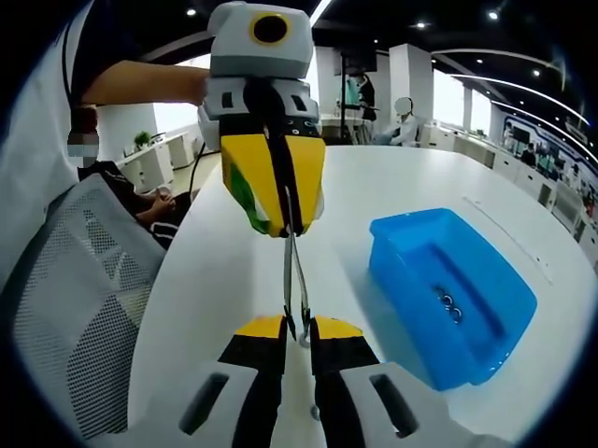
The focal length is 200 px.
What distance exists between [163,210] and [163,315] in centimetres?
72.6

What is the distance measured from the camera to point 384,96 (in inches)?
135.87

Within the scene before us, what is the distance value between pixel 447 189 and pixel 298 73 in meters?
0.421

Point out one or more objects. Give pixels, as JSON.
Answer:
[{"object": "tweezers", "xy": [289, 275]}]

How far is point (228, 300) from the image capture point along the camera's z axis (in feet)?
0.566

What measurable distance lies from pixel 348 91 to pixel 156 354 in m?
2.040

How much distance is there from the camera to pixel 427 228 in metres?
0.197

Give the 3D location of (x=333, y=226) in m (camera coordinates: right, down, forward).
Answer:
(0.044, -0.003, 0.265)

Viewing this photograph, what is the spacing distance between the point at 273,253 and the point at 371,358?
17.5 centimetres

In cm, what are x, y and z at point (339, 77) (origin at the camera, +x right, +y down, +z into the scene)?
(39.8, -153.6, 154.0)

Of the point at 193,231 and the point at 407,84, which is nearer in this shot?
the point at 193,231

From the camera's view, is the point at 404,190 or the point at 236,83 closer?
the point at 236,83

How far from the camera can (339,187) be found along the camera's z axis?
1.212 feet

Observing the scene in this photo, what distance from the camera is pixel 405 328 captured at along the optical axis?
137 millimetres

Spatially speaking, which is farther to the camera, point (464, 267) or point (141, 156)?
point (141, 156)

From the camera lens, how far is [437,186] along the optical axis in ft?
1.239

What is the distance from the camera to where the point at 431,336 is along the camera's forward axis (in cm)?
10.2

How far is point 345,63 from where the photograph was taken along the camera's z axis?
1.319 meters
